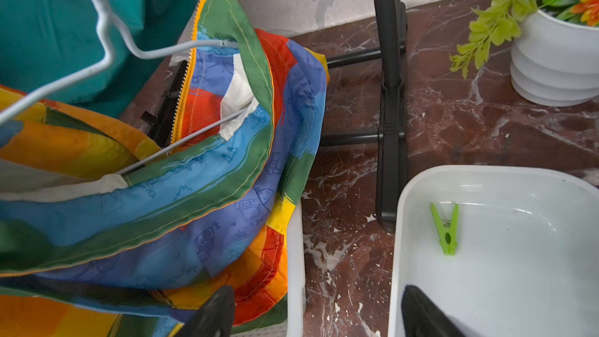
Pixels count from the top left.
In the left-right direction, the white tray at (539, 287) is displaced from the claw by 21.4 cm right.
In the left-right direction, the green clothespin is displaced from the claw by 14.4 cm right.
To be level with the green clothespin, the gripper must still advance 13.5 cm.
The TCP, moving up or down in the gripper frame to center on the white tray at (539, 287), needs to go 10.7 cm down.
